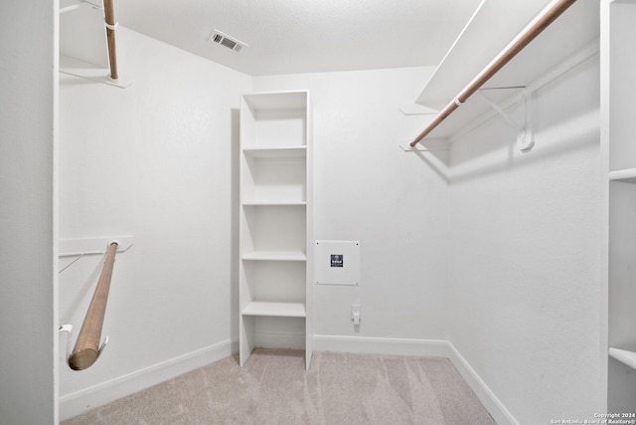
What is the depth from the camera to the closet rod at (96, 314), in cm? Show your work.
Opposite edges: (117, 243), (72, 370)
Real size across the line of sight ≈ 33.9 cm
Size in pixels = √((117 - 72)² + (370 - 243)²) = 135 px
Focal length ≈ 230 px
Depth = focal length · real size / size in pixels = 230 · 33.9 / 135 = 57.8 cm
